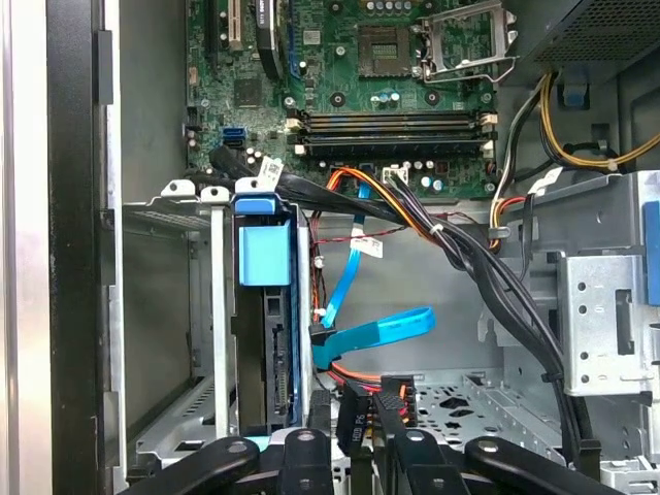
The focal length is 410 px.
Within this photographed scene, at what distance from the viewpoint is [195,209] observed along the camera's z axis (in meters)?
0.196

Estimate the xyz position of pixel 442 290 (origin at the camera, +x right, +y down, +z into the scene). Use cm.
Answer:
(9.5, 3.1, 33.8)

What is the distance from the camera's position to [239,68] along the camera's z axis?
323mm

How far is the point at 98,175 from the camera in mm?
168

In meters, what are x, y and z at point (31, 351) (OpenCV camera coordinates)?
(-0.248, 0.083, 0.338)

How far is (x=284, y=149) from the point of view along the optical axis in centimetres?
32.2

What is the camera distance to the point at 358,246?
272 mm

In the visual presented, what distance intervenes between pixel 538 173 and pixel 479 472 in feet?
0.939

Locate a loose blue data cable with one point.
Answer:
[371,334]

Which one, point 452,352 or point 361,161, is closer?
point 361,161

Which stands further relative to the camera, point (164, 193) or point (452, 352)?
point (452, 352)

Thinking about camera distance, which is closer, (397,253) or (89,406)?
(89,406)

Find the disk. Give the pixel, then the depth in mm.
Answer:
(276, 352), 185 mm

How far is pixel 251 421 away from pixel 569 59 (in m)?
0.321

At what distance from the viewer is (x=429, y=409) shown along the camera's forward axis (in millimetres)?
274

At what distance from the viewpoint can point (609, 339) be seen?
0.574ft

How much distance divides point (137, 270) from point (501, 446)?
0.207m

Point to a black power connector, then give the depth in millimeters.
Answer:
[351,411], 164 millimeters

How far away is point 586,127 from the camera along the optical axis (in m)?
0.334

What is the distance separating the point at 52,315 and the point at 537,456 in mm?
177
